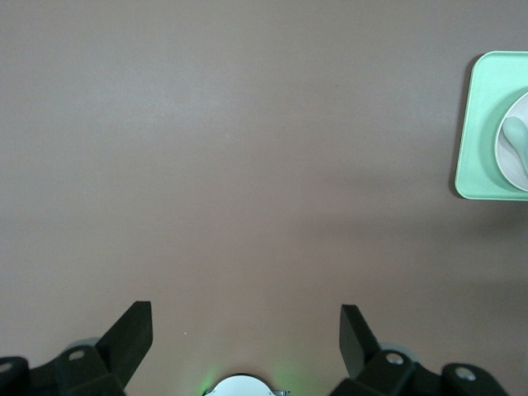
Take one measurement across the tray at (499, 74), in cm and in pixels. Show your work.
Actual span ≈ 26.8 cm
Edges: (491, 52), (491, 199)
Apparent span = 199 − 52 = 147 px
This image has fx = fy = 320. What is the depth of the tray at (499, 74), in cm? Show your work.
Distance from the camera = focal length × actual span / apparent span = 320 × 26.8 / 147 = 58.3 cm
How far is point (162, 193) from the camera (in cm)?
63.6
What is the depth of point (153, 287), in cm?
68.0
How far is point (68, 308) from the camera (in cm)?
69.5
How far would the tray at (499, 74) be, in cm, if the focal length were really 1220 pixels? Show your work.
Distance from the camera = focal length × actual span / apparent span = 1220 × 26.8 / 147 = 222.4 cm
